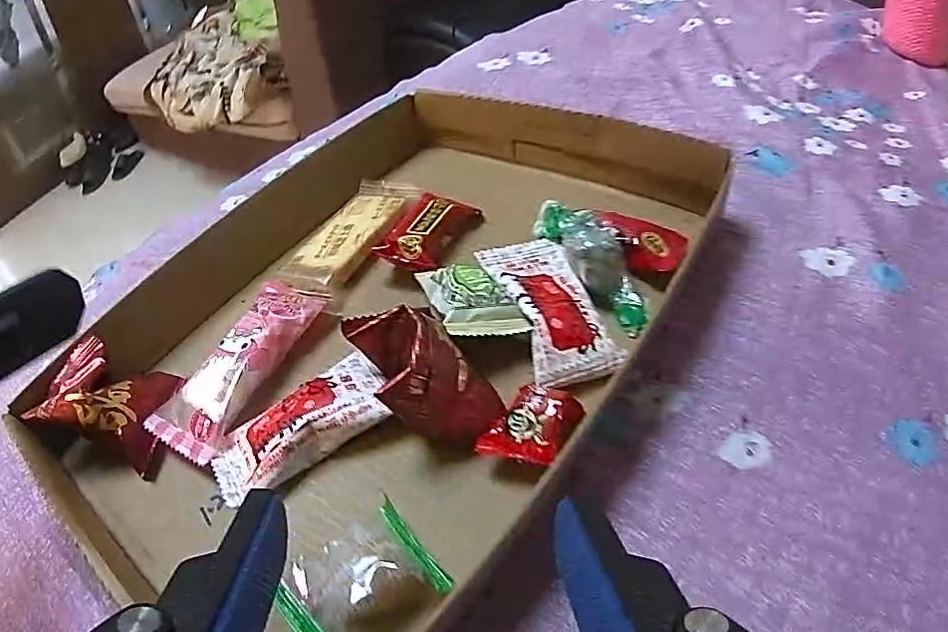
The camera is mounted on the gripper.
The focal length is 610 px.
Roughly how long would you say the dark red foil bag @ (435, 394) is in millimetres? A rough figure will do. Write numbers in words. fifty-eight millimetres
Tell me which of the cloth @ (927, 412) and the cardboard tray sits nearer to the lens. the cloth
